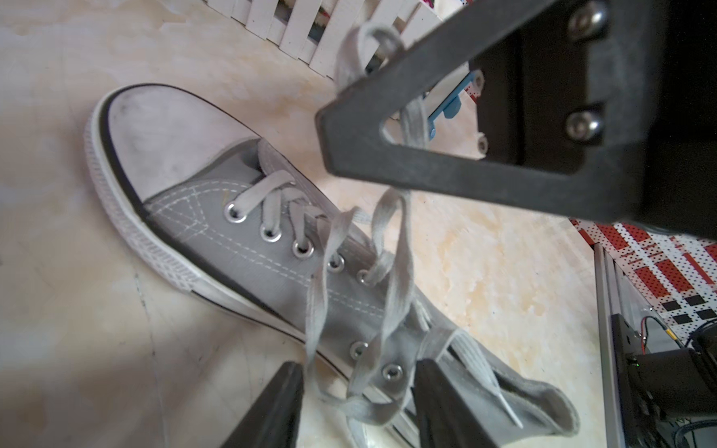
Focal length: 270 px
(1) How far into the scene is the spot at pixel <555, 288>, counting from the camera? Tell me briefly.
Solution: 35.3 cm from the camera.
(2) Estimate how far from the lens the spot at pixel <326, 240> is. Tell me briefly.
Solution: Around 12.7 cm.
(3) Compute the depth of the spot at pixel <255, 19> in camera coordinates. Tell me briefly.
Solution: 24.2 cm from the camera.
